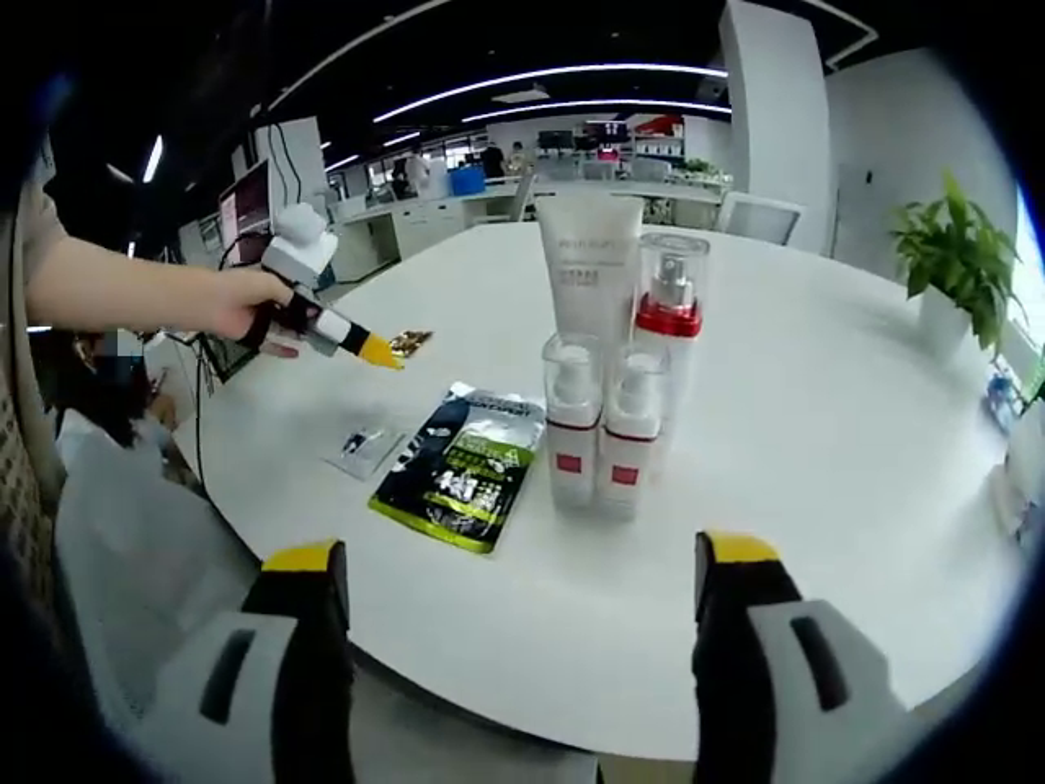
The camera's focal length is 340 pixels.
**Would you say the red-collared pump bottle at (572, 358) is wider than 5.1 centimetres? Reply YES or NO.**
NO

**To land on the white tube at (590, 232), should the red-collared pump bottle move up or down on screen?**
up

